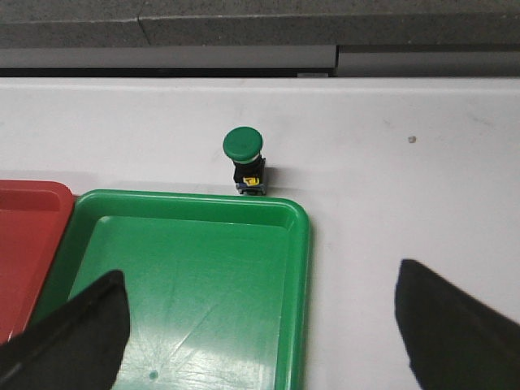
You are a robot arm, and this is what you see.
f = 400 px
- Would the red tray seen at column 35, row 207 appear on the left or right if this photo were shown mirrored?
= right
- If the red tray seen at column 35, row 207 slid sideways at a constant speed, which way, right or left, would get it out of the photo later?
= right
